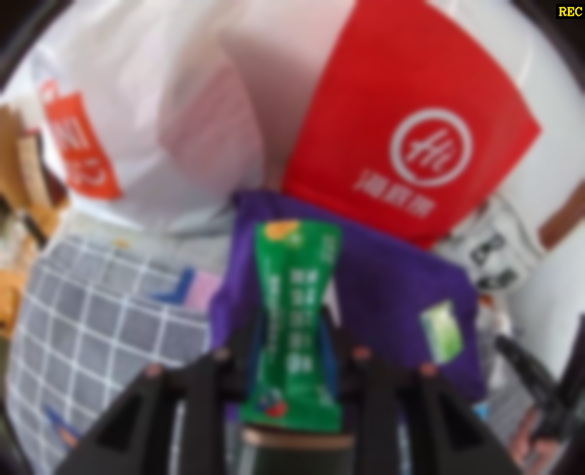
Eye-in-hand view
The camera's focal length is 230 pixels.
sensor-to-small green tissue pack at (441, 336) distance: 21cm
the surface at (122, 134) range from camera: 8cm
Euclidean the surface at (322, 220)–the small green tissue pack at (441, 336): 20cm
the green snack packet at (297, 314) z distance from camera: 11cm
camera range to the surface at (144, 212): 16cm
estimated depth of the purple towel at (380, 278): 26cm
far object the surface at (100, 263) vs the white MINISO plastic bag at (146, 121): the surface at (100, 263)
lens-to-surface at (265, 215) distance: 21cm
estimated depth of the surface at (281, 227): 13cm
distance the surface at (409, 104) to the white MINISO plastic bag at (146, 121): 18cm
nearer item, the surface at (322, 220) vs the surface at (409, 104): the surface at (409, 104)
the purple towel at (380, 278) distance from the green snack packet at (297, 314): 18cm
